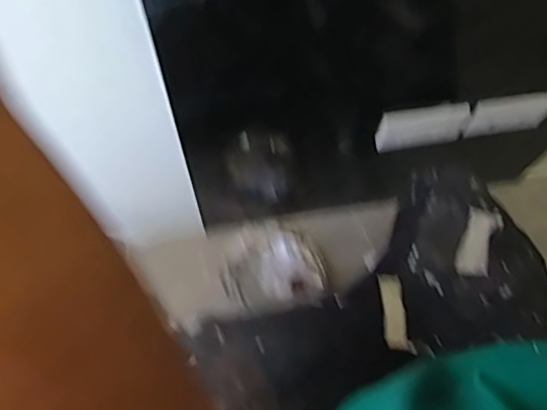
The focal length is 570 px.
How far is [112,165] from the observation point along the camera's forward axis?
886 millimetres

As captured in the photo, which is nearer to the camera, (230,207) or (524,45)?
(524,45)

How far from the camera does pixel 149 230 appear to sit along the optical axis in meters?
0.911

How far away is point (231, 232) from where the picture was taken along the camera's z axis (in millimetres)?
991

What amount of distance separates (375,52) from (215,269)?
448mm

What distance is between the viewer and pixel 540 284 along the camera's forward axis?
2.424ft

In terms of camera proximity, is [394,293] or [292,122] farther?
[292,122]

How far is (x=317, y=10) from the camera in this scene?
0.921 meters

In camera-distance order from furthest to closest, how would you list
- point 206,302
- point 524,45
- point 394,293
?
point 206,302 → point 524,45 → point 394,293

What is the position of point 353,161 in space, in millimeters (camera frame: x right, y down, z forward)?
(144, -77, 1012)

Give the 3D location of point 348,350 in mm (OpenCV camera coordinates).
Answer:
(95, 183, 712)

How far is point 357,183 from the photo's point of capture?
3.357ft

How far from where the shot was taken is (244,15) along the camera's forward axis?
0.944 m

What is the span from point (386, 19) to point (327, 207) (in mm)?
340

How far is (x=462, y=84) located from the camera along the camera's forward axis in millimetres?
913

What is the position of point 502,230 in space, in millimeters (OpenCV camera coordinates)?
(301, 33, 743)

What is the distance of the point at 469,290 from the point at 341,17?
0.478 m

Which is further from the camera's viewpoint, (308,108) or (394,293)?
(308,108)

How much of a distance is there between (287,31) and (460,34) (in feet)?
0.907

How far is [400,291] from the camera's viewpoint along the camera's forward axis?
0.735 meters

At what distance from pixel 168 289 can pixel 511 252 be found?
0.512 metres

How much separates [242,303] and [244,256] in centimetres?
8.3

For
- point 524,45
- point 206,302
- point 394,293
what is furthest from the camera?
point 206,302
